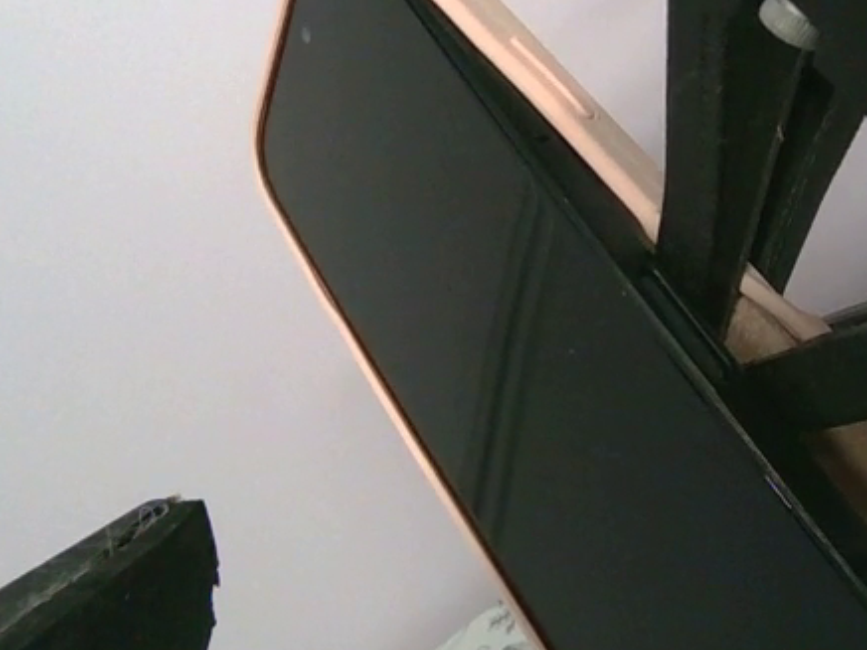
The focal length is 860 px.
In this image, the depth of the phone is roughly 5 inches.
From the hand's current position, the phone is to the right.
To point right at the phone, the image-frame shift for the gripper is down.
